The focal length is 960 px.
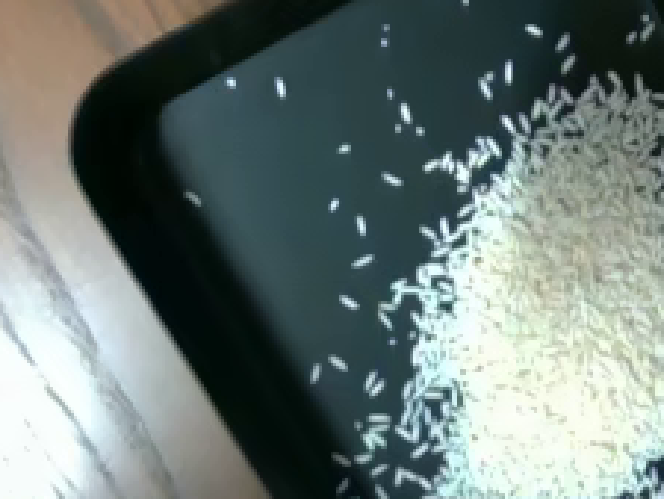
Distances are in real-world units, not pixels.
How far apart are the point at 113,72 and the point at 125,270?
69 millimetres

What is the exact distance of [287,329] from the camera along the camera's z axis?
0.308 metres

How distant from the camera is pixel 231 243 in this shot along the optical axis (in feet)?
1.004

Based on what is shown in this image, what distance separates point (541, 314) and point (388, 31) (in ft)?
0.335

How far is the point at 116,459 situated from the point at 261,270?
7.8 centimetres

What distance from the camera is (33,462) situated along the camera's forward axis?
12.45 inches

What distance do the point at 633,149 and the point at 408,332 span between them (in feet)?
0.305

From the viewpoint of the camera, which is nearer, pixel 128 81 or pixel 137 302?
pixel 128 81

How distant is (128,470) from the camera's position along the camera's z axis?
1.037 ft

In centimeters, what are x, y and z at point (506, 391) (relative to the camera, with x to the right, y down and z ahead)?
(5.7, 4.6, 30.8)

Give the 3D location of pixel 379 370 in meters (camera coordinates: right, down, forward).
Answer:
(0.016, 0.039, 0.309)

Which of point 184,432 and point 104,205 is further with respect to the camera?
point 184,432

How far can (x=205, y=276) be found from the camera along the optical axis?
0.307 meters

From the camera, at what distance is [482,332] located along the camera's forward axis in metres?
0.307

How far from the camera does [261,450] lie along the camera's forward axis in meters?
0.306

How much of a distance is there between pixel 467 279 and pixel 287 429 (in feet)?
0.247

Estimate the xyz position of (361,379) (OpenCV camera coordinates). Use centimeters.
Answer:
(1.0, 4.2, 30.9)

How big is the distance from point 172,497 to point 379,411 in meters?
0.073

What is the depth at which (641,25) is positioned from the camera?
0.979 feet

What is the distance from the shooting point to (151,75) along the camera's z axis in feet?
0.935

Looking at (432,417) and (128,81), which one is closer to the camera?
(128,81)
